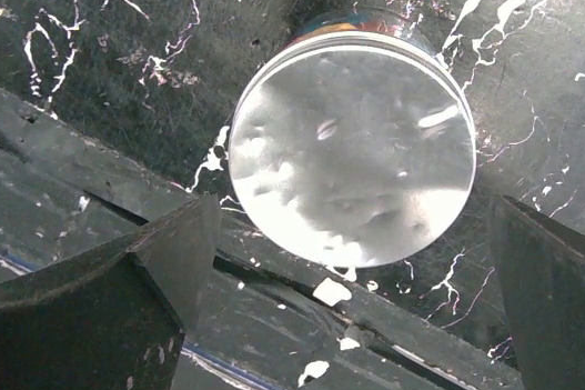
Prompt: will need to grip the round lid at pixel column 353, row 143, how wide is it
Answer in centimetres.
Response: 8.2 cm

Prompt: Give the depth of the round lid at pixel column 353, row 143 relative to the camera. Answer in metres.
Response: 0.159 m

